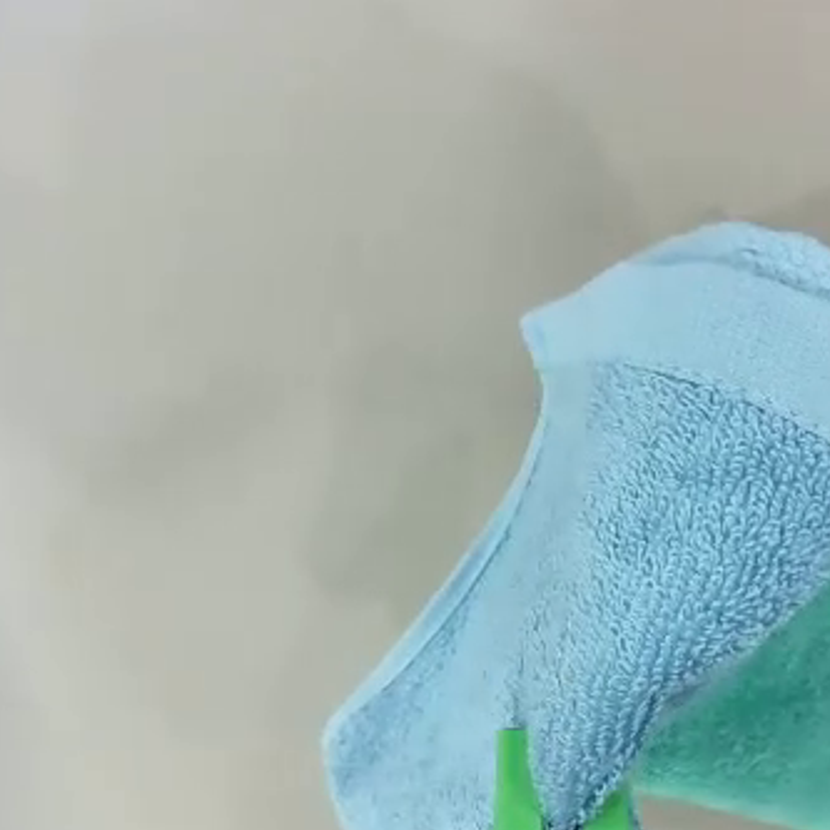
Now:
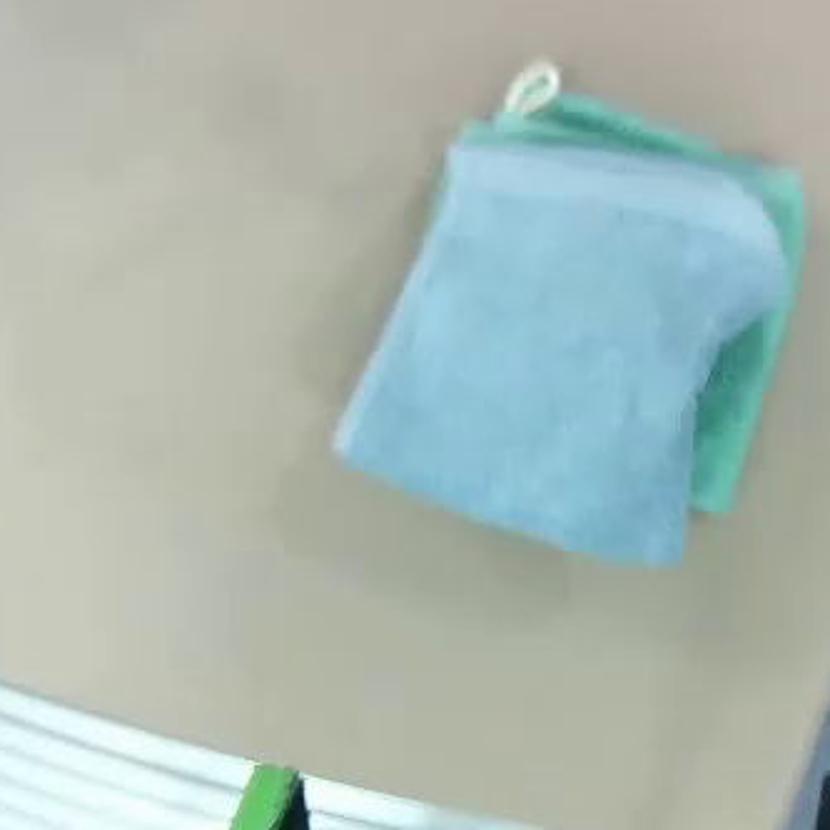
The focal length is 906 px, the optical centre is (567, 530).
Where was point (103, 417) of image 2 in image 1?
[141, 645]
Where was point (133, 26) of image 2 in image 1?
[180, 136]
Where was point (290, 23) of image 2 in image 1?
[378, 141]
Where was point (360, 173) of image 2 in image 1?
[469, 361]
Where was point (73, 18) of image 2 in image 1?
[110, 122]
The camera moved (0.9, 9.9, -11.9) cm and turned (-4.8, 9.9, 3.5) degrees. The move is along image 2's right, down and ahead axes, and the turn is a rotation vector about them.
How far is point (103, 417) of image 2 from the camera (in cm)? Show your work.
Same point in image 1: (141, 645)
Lens distortion: too large to triangulate
Estimated depth ≈ 45.9 cm
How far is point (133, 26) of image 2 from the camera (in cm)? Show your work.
Same point in image 1: (180, 136)
Lens distortion: too large to triangulate
Estimated depth ≈ 41.7 cm
